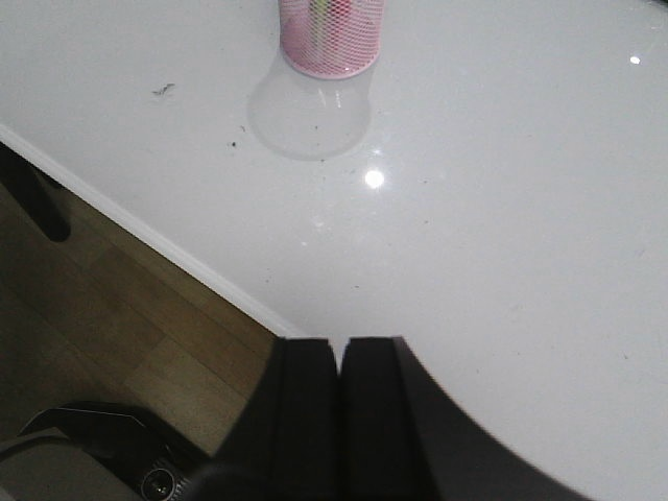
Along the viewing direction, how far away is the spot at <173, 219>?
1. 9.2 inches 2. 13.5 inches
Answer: 2.
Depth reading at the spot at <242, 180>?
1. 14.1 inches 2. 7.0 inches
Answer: 1.
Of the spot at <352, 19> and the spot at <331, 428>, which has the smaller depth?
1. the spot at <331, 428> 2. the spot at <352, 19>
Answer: 1.
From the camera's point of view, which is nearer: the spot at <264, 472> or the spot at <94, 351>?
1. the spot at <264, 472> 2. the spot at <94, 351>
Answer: 1.
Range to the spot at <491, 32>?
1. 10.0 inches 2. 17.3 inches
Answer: 2.
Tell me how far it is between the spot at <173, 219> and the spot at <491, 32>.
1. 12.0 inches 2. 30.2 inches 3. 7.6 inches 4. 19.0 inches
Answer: 1.
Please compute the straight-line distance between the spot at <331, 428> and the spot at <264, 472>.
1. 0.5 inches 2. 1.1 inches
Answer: 1.
